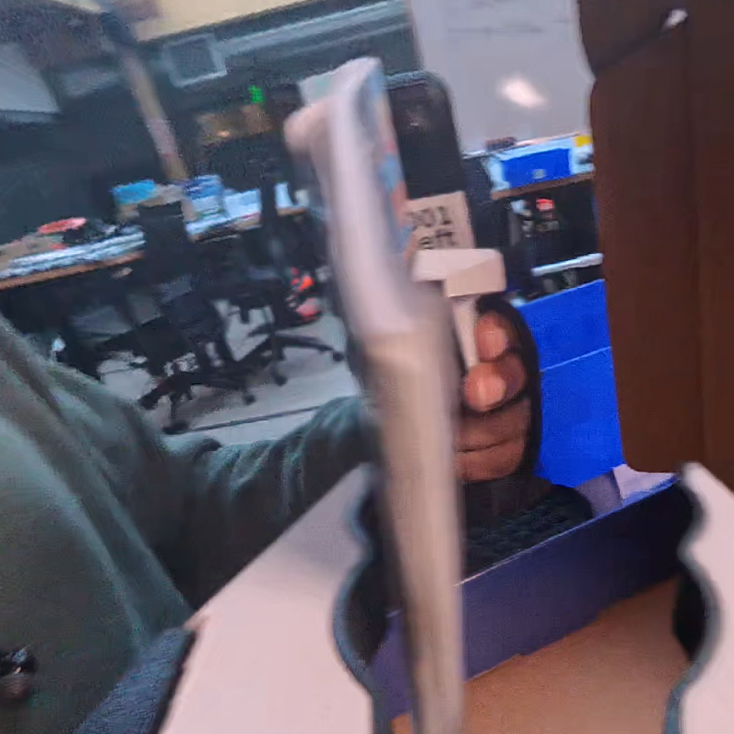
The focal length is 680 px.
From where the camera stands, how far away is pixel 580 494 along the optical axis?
474mm

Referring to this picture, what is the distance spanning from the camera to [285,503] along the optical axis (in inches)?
18.87

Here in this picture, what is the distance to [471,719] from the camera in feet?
1.014

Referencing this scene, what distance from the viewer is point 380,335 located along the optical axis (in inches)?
3.34

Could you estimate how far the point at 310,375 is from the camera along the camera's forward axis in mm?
4112

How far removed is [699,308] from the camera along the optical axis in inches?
12.77
